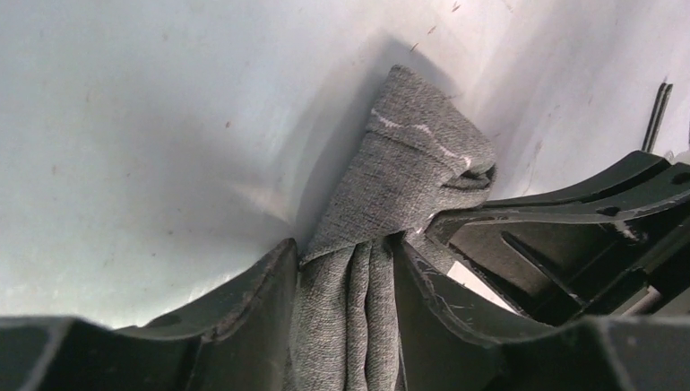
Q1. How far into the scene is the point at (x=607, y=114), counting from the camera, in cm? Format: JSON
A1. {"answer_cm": 32.5}

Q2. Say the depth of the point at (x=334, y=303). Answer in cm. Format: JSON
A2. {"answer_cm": 15.2}

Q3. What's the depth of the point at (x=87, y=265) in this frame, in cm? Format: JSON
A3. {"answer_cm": 10.5}

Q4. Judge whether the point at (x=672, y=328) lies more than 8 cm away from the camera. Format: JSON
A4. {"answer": false}

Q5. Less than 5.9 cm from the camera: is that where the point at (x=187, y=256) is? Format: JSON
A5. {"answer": false}

